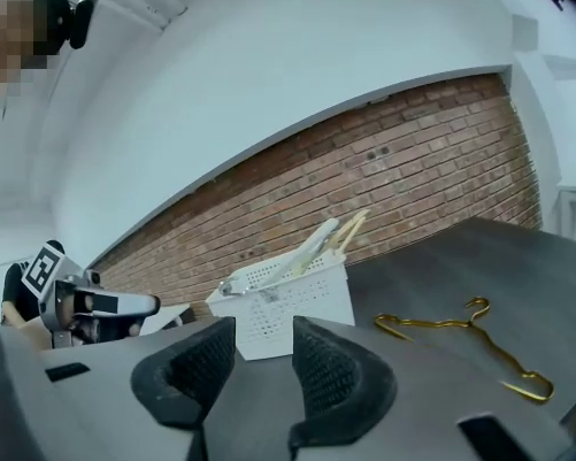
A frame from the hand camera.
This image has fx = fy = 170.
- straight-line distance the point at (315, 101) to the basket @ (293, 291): 71.2 cm
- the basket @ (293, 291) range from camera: 36.5 cm
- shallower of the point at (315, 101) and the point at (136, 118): The point at (315, 101)
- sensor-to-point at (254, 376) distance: 34.9 cm
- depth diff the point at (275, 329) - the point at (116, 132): -44.1 cm
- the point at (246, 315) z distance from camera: 38.0 cm
